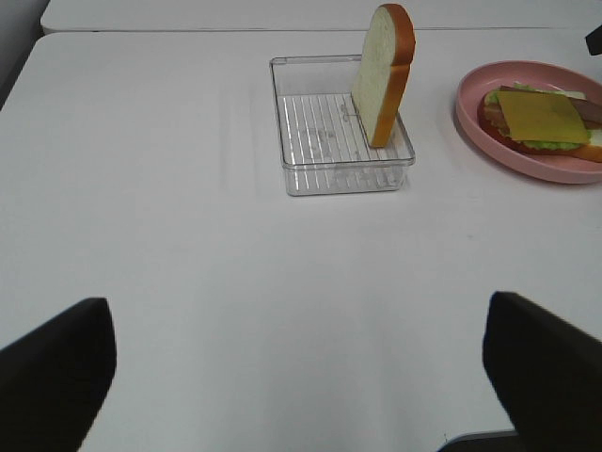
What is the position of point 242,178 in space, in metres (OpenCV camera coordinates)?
(-0.061, -0.029, 0.494)

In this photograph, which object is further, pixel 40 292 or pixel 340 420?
pixel 40 292

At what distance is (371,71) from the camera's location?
513 mm

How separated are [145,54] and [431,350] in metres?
0.529

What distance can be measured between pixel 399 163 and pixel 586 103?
0.270 metres

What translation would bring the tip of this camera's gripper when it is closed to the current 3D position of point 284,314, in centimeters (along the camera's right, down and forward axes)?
(-1.2, 6.0, 26.9)

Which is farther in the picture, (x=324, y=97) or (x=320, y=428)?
(x=324, y=97)

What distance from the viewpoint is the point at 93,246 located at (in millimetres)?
431

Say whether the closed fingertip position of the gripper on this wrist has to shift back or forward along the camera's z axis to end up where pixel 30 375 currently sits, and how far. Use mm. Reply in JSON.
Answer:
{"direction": "back", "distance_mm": 35}

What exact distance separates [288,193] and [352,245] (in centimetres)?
9.0

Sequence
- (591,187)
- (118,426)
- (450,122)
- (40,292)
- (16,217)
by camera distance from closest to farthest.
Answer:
(118,426) < (40,292) < (16,217) < (591,187) < (450,122)

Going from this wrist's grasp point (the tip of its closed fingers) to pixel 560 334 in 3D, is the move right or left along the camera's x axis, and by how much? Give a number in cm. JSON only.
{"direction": "right", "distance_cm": 5.2}

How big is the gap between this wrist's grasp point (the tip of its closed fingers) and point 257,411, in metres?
0.249

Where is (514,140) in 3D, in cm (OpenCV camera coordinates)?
(23.4, -7.1, 51.0)

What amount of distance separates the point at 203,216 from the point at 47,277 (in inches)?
5.67

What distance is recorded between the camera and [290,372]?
1.174ft

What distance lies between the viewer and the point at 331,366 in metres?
0.362

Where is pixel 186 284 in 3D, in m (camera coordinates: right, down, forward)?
(-0.098, 0.069, 0.406)

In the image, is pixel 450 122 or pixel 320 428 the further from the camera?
pixel 450 122

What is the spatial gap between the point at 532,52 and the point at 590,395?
2.333 feet

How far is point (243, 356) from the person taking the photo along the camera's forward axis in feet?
1.198

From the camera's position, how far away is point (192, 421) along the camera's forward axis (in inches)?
13.10

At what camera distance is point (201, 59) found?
0.640m

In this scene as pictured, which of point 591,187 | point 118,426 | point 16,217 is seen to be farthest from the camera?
point 591,187

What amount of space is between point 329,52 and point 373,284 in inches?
15.13

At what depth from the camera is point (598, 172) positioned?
18.92 inches

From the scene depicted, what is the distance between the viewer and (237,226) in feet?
1.480
